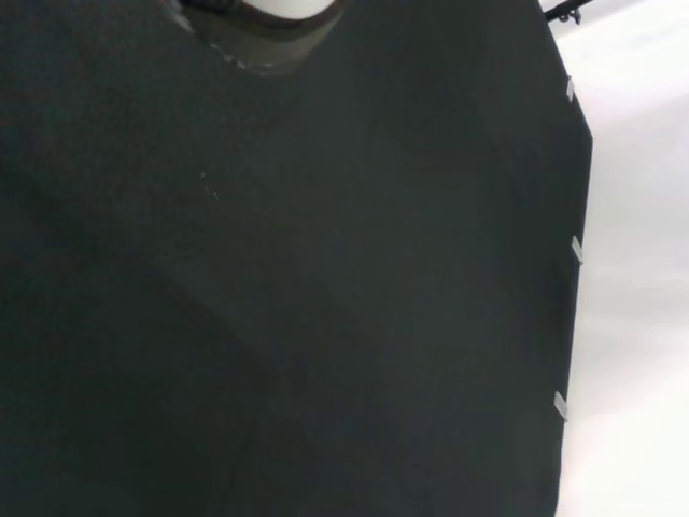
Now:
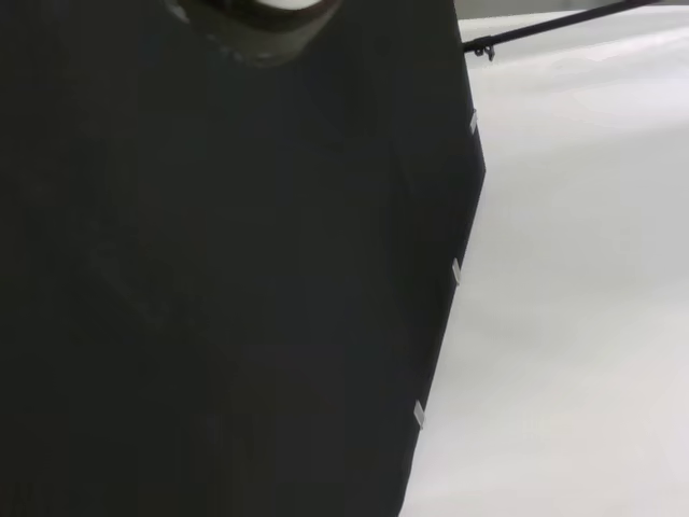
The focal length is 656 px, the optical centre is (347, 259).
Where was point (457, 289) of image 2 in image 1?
[581, 268]
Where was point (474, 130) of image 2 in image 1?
[572, 98]
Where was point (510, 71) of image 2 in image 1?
[600, 30]
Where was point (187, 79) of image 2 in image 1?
[261, 98]
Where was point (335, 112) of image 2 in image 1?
[417, 105]
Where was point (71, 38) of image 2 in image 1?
[143, 78]
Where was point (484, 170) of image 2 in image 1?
[591, 138]
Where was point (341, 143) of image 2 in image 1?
[429, 136]
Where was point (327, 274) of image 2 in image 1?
[436, 271]
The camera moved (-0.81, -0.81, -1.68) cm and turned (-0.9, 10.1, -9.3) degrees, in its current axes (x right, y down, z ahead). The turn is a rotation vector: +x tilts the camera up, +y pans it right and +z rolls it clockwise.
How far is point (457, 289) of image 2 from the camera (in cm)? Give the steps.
Same point in image 1: (581, 268)
Lens distortion: small
Corrected for the turn = (581, 268) rotated by (0.9, -10.1, 9.3) degrees = (454, 284)
Disparity in y = 284 - 289 = -5 px, too small to triangulate
Estimated depth ≈ 100.3 cm
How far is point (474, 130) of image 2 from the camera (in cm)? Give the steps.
Same point in image 1: (572, 98)
Lens distortion: small
Corrected for the turn = (572, 98) rotated by (0.9, -10.1, 9.3) degrees = (472, 123)
Disparity in y = 123 - 130 = -7 px, too small to triangulate
Estimated depth ≈ 109.6 cm
